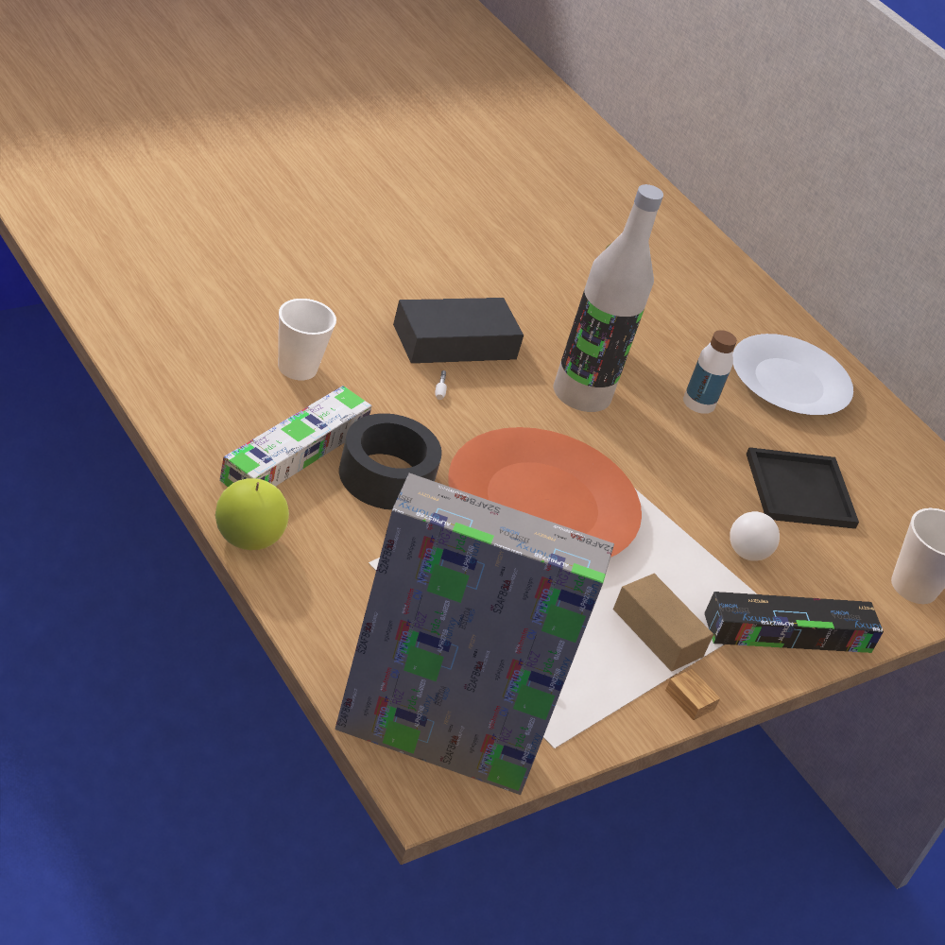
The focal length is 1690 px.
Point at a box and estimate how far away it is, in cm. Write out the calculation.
Position in the image: (793, 622)
Edges: (706, 617), (881, 627)
Size in pixels = sqrt((881 - 706)^2 + (627 - 617)^2) = 175 px
True size ≈ 19.7 cm
Distance = focal length * true size / size in pixels = 1690 * 19.7 / 175 = 190.2 cm
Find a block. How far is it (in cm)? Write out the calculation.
Position in the image: (693, 694)
Edges: (676, 677), (709, 712)
Size in pixels = sqrt((709 - 676)^2 + (712 - 677)^2) = 48 px
True size ≈ 4.9 cm
Distance = focal length * true size / size in pixels = 1690 * 4.9 / 48 = 172.5 cm
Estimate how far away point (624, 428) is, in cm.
208.9
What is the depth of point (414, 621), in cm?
151.9
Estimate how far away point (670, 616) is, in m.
1.80
